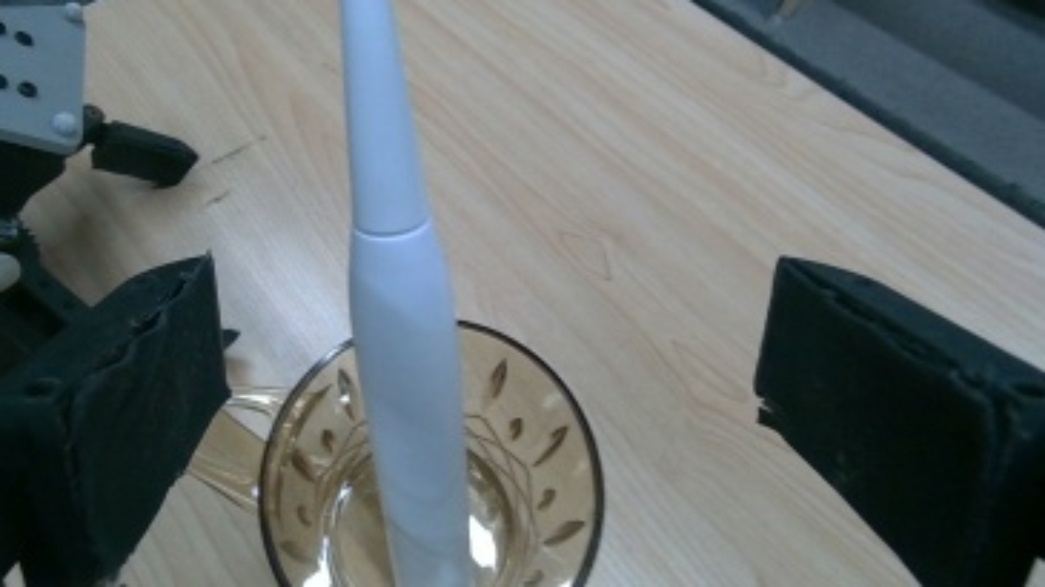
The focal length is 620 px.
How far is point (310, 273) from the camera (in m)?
0.279
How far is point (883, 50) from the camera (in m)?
1.249
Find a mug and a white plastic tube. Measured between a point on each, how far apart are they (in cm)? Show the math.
Mug: pixel (525, 416), depth ≈ 17.9 cm
White plastic tube: pixel (402, 307), depth ≈ 12.6 cm
Difference across the image ≈ 4.9 cm
Depth difference = 17.9 - 12.6 = 5.3 cm
Total distance = √(difference across the image² + depth difference²) = √(4.9² + 5.3²) = 7.2 cm
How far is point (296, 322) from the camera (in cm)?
26.7
